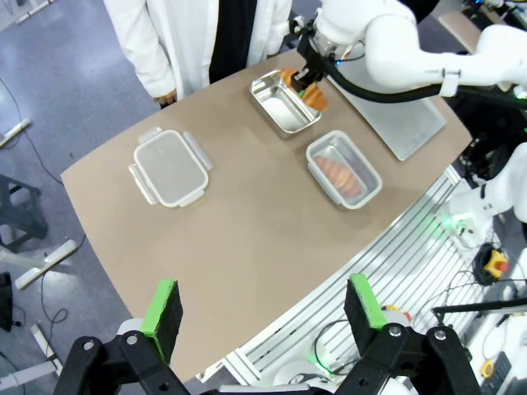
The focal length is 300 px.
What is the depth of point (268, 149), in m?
0.752
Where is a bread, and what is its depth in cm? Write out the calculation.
Location: (338, 173)
Endpoints: (324, 157), (357, 196)
Apparent span = √((357 − 324)² + (196 − 157)²) = 51 px
True span ≈ 13.1 cm
Distance = focal length × true span ÷ apparent span = 300 × 13.1 ÷ 51 = 77.1 cm
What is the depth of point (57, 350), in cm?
119.6
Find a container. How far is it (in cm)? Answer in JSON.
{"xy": [335, 147], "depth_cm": 76.7}
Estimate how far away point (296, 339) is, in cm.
75.2
